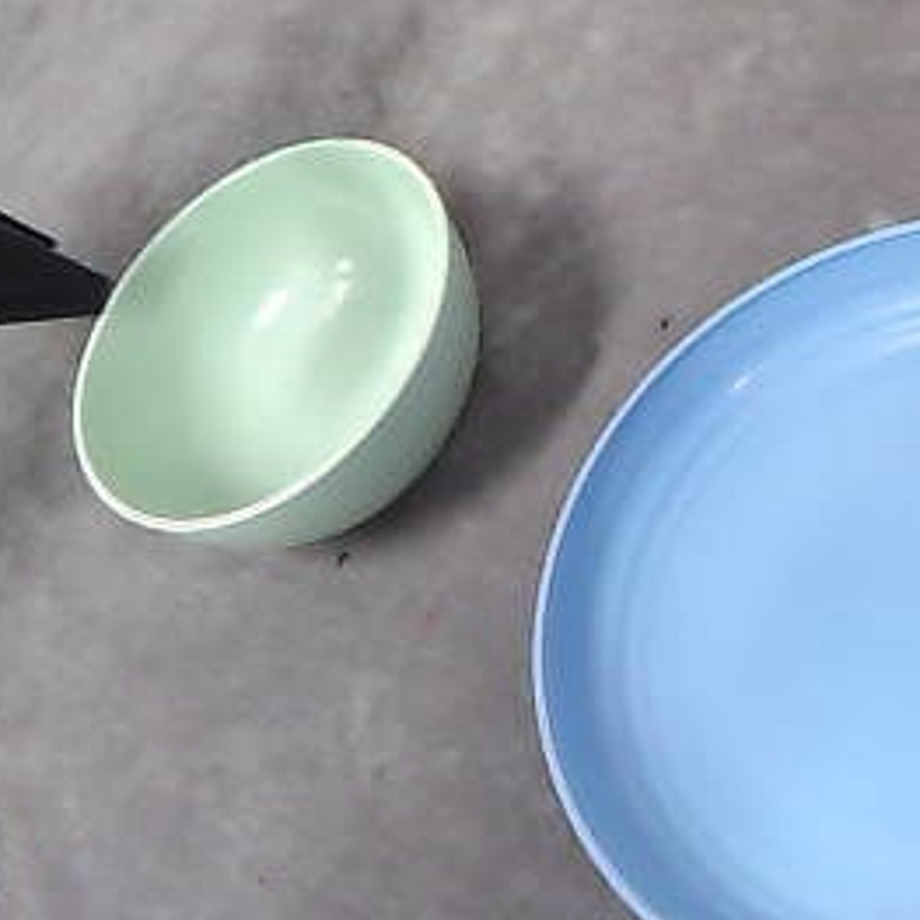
Would shoving the green bowl at pixel (x=281, y=334) rightward bring it closer to the middle of the picture?
yes

Which way, right or left, is the correct direction to pan the camera to centre the green bowl at pixel (x=281, y=334)?
left

